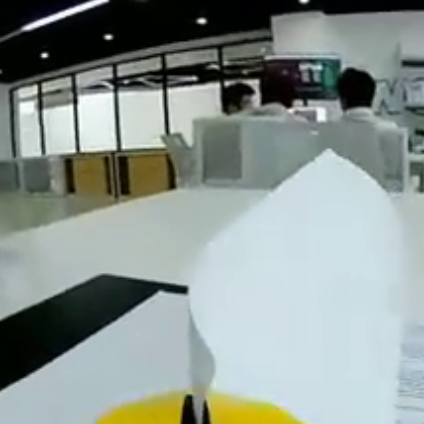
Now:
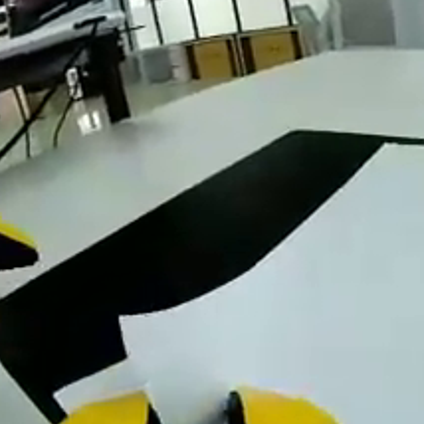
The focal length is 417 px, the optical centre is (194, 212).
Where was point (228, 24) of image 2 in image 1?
[109, 141]
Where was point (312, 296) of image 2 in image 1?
[59, 394]
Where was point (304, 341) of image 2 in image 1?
[45, 417]
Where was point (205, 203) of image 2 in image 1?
[18, 328]
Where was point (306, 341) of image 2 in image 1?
[46, 417]
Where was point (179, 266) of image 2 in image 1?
out of view
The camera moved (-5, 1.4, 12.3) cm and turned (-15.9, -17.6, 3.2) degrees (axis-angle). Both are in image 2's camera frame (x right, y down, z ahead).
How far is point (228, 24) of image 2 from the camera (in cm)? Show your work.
In image 1: (109, 141)
Lens distortion: too large to triangulate
Depth by eye: about 543.7 cm
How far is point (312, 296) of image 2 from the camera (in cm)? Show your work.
In image 1: (59, 394)
Lens distortion: too large to triangulate
Depth by eye: about 16.3 cm
